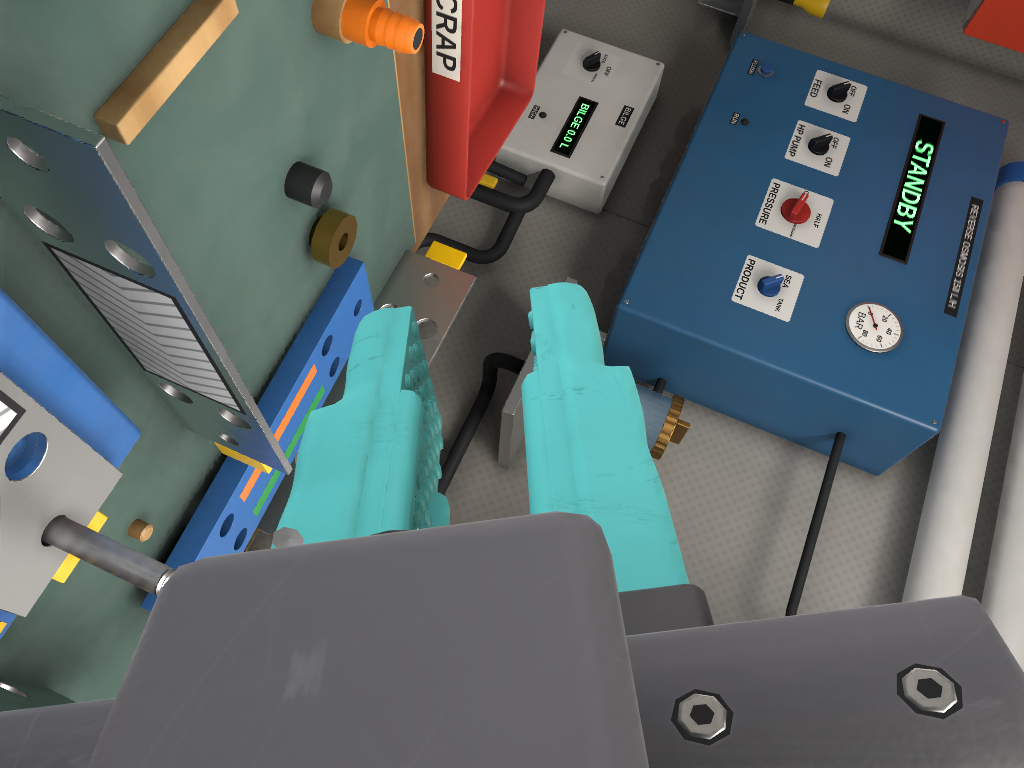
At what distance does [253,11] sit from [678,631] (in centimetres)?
32.8

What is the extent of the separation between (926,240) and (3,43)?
1482 mm

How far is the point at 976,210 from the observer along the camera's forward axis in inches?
57.34

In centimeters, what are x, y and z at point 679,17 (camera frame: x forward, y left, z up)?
(194.3, -39.6, 86.6)

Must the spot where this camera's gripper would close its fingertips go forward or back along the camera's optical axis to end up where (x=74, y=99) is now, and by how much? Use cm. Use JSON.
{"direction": "forward", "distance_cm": 10.0}

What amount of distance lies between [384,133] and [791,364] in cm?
97.6

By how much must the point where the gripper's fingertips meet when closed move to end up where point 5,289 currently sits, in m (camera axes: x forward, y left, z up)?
(0.104, 0.156, 0.025)

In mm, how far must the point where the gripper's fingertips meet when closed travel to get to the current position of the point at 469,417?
1289

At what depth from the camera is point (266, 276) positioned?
1.393ft

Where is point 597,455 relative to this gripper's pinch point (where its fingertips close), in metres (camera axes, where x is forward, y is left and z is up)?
(-0.051, -0.017, -0.014)

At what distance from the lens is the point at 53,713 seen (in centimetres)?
7.5

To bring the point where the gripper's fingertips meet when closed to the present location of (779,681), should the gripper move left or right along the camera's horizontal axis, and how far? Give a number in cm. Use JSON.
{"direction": "right", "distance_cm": 2.7}

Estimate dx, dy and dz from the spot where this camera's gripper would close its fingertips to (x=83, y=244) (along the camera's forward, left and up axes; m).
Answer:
(0.092, 0.125, 0.037)

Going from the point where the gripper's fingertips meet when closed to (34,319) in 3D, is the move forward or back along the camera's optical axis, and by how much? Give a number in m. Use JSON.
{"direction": "forward", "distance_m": 0.121}

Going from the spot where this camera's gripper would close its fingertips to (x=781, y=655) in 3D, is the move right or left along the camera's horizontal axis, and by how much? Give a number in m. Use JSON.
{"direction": "right", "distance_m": 0.028}

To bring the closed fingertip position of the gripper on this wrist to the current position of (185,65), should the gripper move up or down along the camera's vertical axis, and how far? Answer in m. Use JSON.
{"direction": "up", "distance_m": 0.106}

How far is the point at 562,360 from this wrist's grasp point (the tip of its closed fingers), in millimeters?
33

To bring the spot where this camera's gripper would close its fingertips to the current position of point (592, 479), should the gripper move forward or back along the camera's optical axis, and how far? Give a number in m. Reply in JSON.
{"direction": "back", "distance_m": 0.054}

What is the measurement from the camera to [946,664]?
6.6 cm

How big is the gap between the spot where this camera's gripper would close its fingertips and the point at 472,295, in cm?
145.1
